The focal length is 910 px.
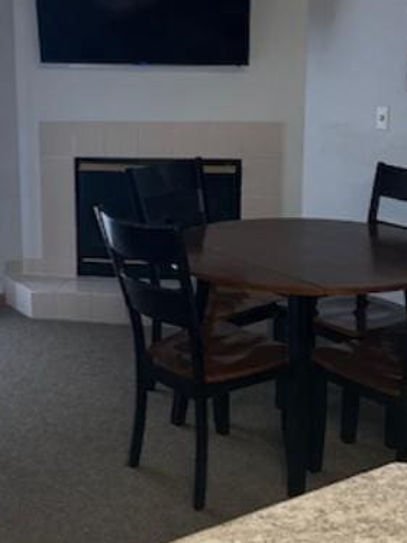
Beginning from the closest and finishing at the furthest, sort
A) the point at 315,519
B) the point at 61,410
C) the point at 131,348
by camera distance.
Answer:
the point at 315,519
the point at 61,410
the point at 131,348

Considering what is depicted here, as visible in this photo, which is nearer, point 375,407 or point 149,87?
point 375,407

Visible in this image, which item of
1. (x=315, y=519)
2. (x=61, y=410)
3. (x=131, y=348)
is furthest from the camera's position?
(x=131, y=348)

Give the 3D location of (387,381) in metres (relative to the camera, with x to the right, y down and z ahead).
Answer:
(0.57, 0.34, 2.96)

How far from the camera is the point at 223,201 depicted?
484cm

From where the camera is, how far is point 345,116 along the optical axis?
14.3 ft

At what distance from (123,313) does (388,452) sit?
178 cm

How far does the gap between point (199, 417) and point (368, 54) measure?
2037mm

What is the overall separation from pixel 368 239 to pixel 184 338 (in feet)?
2.61

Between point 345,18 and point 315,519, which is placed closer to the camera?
point 315,519

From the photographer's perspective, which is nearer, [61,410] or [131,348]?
[61,410]

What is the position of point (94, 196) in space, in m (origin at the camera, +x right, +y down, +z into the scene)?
(-0.59, -0.41, 4.94)

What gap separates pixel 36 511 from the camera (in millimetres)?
3013

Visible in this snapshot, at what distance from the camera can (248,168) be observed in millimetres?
4777

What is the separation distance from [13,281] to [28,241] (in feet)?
0.85

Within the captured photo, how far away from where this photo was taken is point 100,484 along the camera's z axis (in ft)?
10.5

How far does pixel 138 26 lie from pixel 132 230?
205 cm

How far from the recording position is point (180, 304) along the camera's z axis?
9.45 feet

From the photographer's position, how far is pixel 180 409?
3.62 m

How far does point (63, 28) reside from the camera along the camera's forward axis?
462 centimetres

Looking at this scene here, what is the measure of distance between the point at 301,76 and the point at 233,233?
1439mm

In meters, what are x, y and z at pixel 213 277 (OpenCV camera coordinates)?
(0.03, 0.02, 2.95)

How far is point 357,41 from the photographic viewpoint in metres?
4.23
